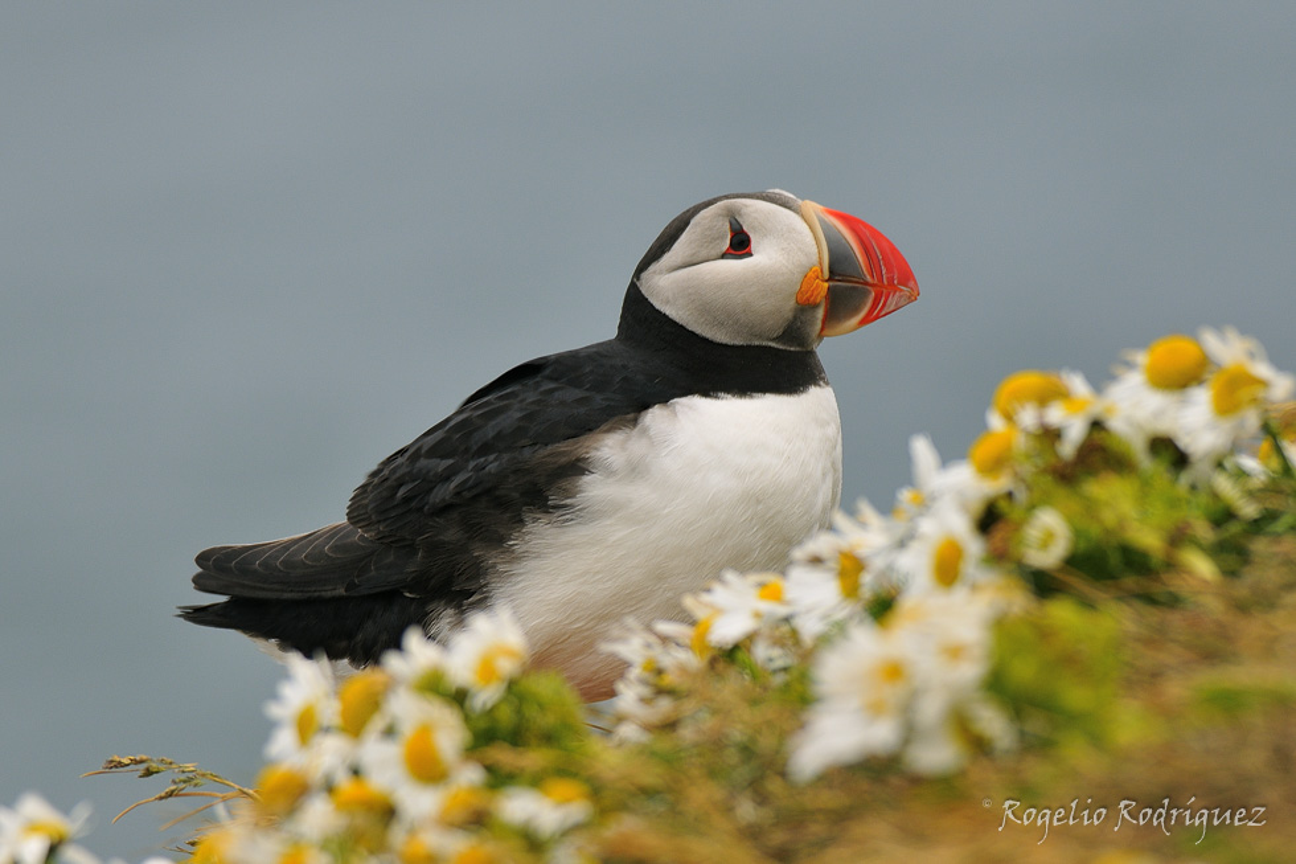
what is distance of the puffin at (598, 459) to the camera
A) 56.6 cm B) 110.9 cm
A
